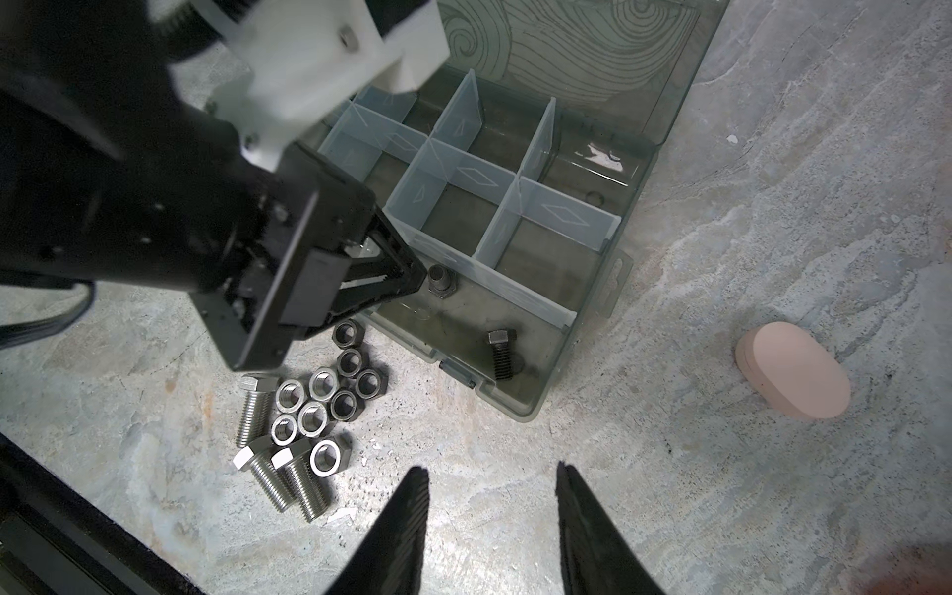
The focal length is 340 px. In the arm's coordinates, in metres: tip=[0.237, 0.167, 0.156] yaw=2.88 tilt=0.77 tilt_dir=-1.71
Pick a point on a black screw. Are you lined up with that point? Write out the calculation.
Black screw: pixel (500, 337)
Where the gripper would land if lowered vertically: (509, 434)
Offset right in the image ≈ -0.004 m
Offset up in the image ≈ 0.060 m
Image right, in the arm's axes = (cos(yaw), sin(yaw)) = (cos(2.88), sin(2.88)) = (-0.966, 0.259)
Image up, in the arm's axes = (-sin(yaw), cos(yaw)) = (-0.259, -0.966)
Move = offset right · image right + offset up · image up = -0.004 · (-0.966, 0.259) + 0.060 · (-0.259, -0.966) = (-0.012, -0.059) m
New position = tip + move = (0.237, 0.167) + (-0.012, -0.059) = (0.225, 0.108) m
Length of the move = √((-0.012)² + (-0.059)²) = 0.060 m
Lined up (within 0.02 m)? 0.060 ≥ 0.02, so no
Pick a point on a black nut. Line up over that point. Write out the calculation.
Black nut: pixel (345, 339)
Where the gripper would land if lowered vertically: (509, 434)
Offset right in the image ≈ -0.131 m
Offset up in the image ≈ 0.066 m
Image right, in the arm's axes = (cos(yaw), sin(yaw)) = (cos(2.88), sin(2.88)) = (-0.966, 0.259)
Image up, in the arm's axes = (-sin(yaw), cos(yaw)) = (-0.259, -0.966)
Move = offset right · image right + offset up · image up = -0.131 · (-0.966, 0.259) + 0.066 · (-0.259, -0.966) = (0.109, -0.098) m
New position = tip + move = (0.237, 0.167) + (0.109, -0.098) = (0.346, 0.069) m
Length of the move = √(0.109² + (-0.098)²) = 0.147 m
Lined up before the move (within 0.02 m)? 0.147 ≥ 0.02, so no
